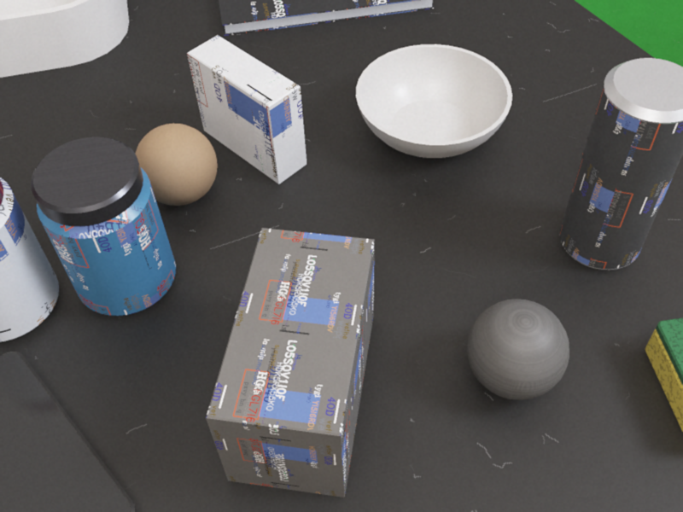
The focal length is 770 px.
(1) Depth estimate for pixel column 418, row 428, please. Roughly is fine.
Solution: roughly 44 cm
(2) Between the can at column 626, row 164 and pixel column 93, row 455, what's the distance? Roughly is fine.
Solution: roughly 34 cm
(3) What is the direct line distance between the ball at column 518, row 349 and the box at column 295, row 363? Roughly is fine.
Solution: roughly 12 cm
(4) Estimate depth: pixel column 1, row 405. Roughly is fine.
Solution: roughly 45 cm
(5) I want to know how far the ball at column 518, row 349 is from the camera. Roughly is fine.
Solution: roughly 41 cm
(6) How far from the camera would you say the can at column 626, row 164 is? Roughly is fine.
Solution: roughly 43 cm
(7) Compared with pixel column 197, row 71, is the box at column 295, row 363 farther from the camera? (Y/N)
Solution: N
